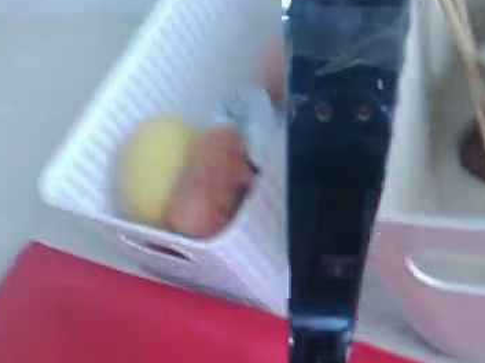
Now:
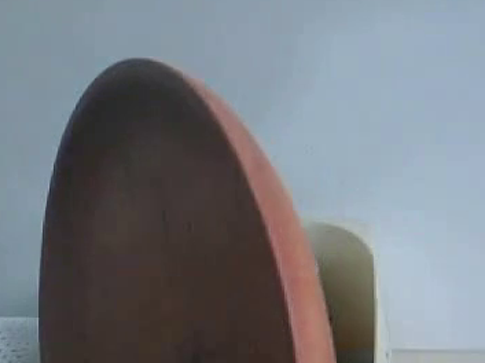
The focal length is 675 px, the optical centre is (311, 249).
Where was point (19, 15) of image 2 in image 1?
out of view
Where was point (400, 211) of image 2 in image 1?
out of view
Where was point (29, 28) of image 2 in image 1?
out of view
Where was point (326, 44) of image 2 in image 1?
out of view
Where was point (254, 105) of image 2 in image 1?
out of view
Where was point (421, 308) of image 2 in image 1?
out of view
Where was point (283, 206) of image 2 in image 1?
out of view
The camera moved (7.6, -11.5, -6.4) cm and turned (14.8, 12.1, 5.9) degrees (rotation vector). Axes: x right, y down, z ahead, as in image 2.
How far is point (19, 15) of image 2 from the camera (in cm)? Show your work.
Match in image 1: out of view, so can't triangulate
Depth ≈ 40.1 cm
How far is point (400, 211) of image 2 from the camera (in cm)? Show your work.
Match in image 1: out of view, so can't triangulate
Depth ≈ 43.1 cm
